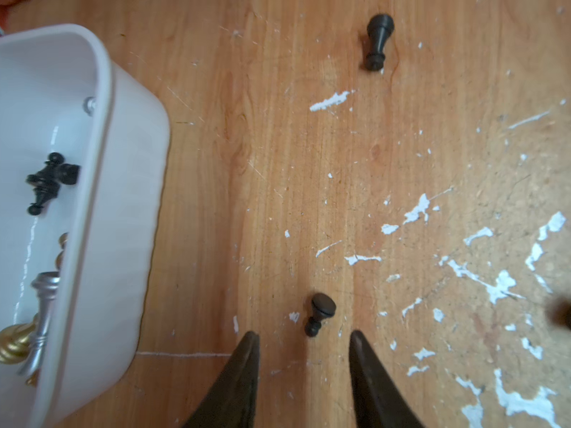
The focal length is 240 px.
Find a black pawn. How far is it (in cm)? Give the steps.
Pixel: (323, 305)
Edges: (316, 335), (326, 294)
Span in pixels = √((326 - 316)² + (335 - 294)²) = 42 px
Physical span ≈ 2.4 cm
Distance from the camera = focal length × physical span / span in pixels = 240 × 2.4 / 42 = 13.7 cm
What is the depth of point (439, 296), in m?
0.135
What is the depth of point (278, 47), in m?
0.186
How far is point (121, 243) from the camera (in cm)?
15.5
